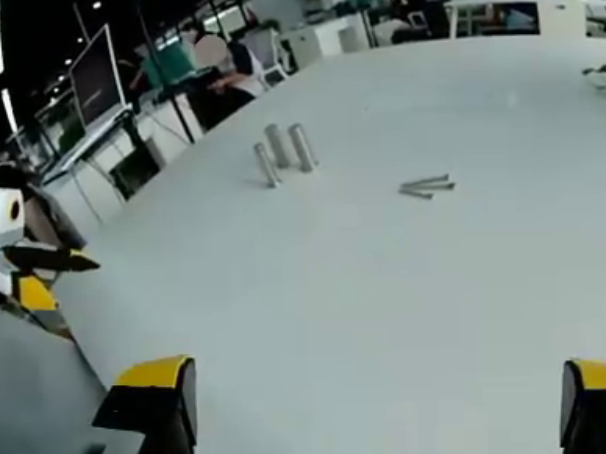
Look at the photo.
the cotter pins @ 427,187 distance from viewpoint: 327 millimeters
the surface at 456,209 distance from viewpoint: 286 millimeters
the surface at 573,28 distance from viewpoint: 1566 millimeters
